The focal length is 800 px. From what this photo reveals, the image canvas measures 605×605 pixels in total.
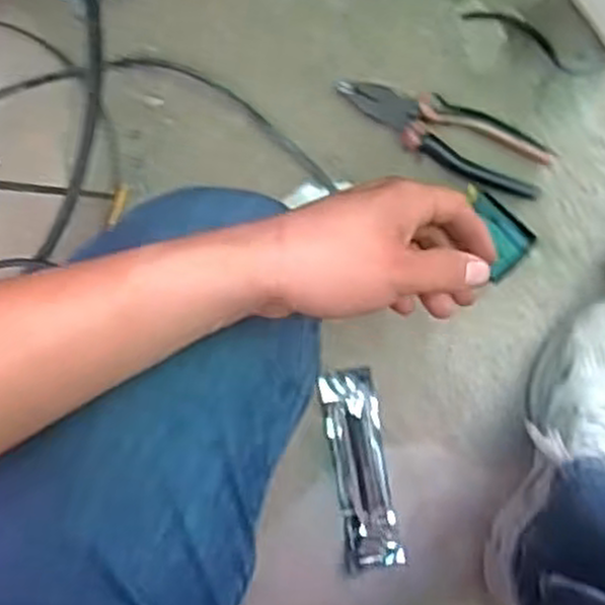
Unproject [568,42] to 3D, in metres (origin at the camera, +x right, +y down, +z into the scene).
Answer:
(0.226, -0.222, 0.662)

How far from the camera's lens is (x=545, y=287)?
0.69 metres

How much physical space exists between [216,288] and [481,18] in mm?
431

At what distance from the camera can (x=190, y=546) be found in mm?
462

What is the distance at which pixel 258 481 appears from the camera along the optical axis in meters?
0.49

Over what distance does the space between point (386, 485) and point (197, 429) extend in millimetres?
314

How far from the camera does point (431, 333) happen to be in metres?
0.71

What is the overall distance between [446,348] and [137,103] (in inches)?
13.75

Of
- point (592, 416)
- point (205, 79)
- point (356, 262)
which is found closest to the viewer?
point (356, 262)

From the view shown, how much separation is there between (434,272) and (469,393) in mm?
335

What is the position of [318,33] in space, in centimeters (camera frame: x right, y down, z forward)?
(1.5, -23.3, 68.6)

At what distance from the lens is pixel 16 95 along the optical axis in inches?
27.99

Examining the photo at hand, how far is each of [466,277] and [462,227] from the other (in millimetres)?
40

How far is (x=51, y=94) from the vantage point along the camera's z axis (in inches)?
27.89

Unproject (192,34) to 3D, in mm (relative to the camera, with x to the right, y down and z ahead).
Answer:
(-96, -235, 699)

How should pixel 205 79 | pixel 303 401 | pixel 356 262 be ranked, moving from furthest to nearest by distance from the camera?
1. pixel 205 79
2. pixel 303 401
3. pixel 356 262

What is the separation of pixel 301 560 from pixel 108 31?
1.648 feet

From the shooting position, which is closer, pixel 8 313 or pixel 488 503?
pixel 8 313

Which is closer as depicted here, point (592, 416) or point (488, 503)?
point (592, 416)

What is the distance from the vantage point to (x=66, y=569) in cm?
43.3

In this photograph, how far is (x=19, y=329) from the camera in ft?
1.13

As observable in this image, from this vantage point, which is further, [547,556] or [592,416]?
[592,416]

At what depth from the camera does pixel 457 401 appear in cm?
71.4
